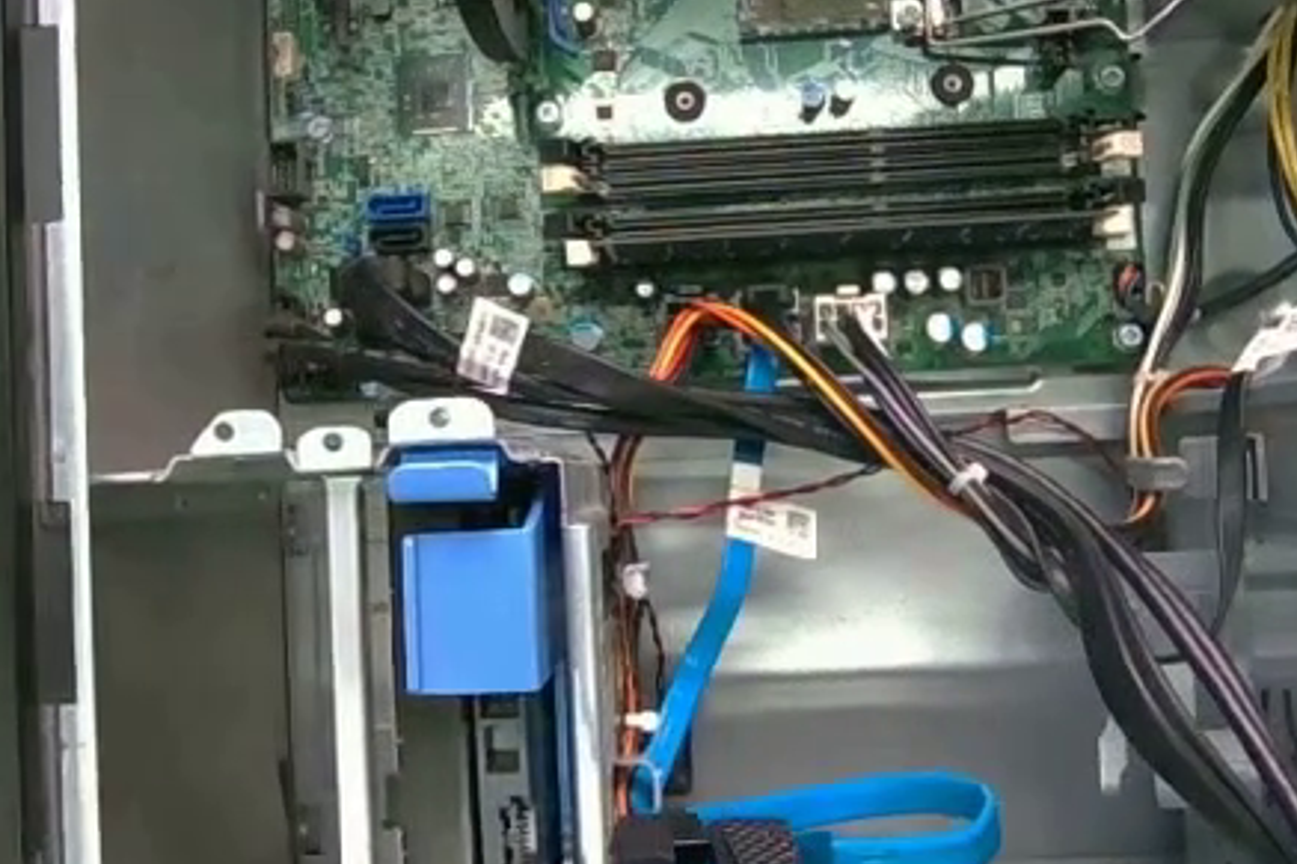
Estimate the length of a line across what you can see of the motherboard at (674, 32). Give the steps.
Real span ~ 24.1 cm
Endpoints: (271, 32), (1135, 32)
Apparent span = 1135 - 271 = 864 px
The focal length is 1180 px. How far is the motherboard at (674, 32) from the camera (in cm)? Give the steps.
Depth = focal length * real span / apparent span = 1180 * 24.1 / 864 = 32.9 cm
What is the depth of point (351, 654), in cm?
19.4
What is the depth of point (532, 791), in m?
0.20
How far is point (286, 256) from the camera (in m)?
0.34
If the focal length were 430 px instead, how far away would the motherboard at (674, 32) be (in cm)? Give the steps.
Depth = focal length * real span / apparent span = 430 * 24.1 / 864 = 12.0 cm
